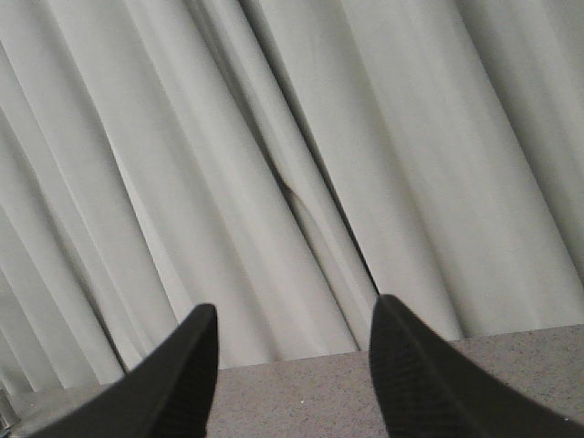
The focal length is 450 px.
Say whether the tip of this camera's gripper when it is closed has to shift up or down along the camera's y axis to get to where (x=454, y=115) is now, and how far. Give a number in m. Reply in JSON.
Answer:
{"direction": "up", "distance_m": 0.154}

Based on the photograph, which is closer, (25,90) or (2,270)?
(25,90)

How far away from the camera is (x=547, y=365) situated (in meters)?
0.54

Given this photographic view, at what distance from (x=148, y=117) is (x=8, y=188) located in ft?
1.51

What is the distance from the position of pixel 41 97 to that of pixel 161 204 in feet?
1.03

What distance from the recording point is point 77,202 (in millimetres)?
905

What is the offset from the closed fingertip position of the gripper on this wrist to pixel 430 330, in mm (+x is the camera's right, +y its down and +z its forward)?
(27, -7, -26)

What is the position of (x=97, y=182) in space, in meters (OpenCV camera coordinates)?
(-0.394, -0.053, 0.893)

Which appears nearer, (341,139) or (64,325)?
(341,139)

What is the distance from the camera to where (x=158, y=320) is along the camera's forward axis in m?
0.95

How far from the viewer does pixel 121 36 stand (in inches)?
30.62

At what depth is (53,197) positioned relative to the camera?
96.8cm

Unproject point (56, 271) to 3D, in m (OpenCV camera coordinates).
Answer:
(-0.558, 0.144, 1.050)

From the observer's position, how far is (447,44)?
0.56 metres

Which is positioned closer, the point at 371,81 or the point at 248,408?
the point at 371,81

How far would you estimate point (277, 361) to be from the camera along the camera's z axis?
2.762ft

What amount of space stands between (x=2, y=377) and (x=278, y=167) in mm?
1200

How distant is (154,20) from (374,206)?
45.7 centimetres

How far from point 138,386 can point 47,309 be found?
1218 mm

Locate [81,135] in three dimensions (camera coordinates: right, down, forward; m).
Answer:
(-0.417, -0.144, 0.877)

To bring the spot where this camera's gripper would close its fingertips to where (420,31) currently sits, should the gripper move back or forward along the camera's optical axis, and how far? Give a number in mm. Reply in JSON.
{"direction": "forward", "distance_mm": 452}

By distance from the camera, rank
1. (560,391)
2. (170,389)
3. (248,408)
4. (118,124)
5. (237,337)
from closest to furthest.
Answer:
(170,389) → (560,391) → (248,408) → (118,124) → (237,337)

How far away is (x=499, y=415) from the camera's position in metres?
0.06

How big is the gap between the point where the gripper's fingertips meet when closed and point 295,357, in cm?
76.3

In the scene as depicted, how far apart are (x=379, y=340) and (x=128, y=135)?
2.606ft

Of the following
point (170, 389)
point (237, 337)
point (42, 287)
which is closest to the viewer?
point (170, 389)

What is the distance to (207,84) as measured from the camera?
71.7 cm
